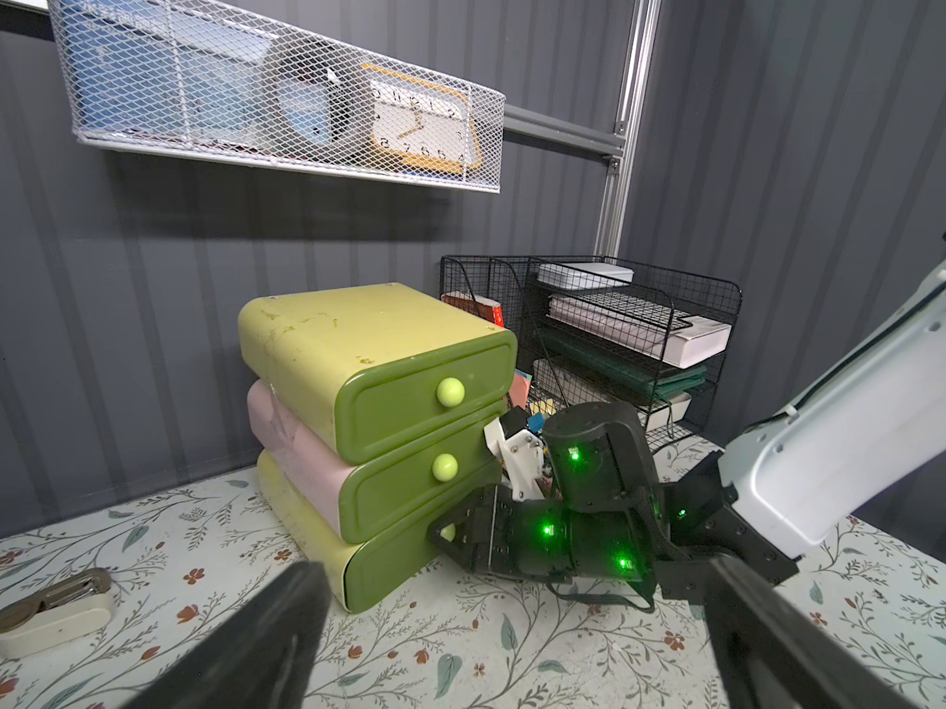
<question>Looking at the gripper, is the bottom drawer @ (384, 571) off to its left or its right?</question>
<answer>Confirmed: left.</answer>
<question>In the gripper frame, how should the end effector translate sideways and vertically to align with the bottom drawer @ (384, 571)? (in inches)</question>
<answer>Shift 4.5 inches left and 9.6 inches down.</answer>
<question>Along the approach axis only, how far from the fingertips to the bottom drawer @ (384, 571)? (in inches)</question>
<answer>Close to 7.0 inches.</answer>
